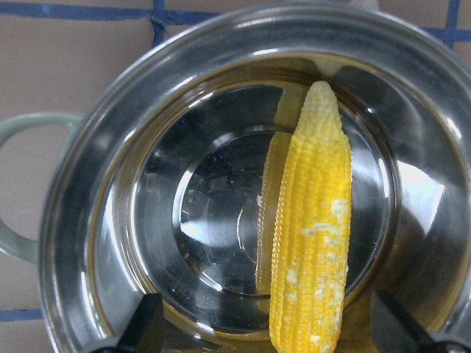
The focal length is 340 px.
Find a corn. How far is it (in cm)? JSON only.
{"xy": [314, 202], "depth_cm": 21.3}
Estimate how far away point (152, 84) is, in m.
0.156
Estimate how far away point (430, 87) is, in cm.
17.3
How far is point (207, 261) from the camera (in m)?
0.269
